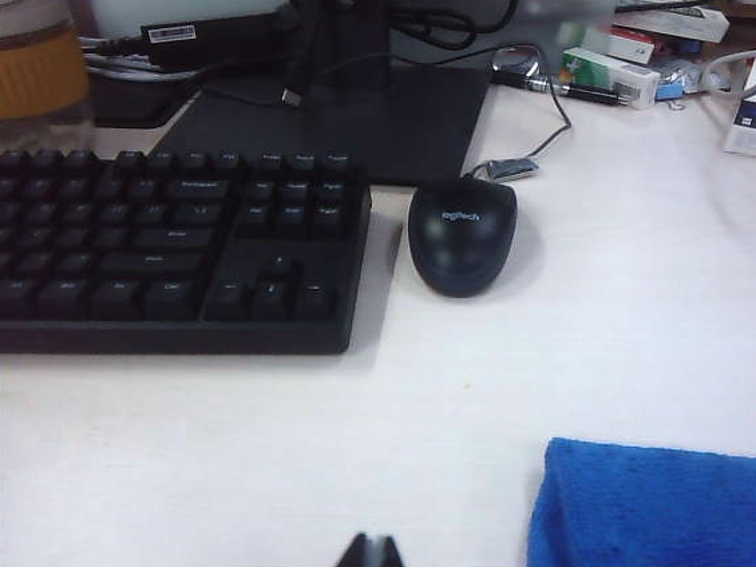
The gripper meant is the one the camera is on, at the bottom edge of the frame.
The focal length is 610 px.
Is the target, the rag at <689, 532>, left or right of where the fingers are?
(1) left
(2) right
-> (2) right
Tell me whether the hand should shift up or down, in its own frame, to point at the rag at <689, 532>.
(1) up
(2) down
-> (2) down
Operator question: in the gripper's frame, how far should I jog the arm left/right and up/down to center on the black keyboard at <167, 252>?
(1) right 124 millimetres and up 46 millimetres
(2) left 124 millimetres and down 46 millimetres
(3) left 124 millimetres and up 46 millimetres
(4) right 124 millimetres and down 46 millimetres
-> (2) left 124 millimetres and down 46 millimetres
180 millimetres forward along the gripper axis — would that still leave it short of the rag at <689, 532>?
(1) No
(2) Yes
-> (1) No
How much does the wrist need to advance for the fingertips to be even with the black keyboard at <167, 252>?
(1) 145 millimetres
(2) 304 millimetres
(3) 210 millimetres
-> (3) 210 millimetres
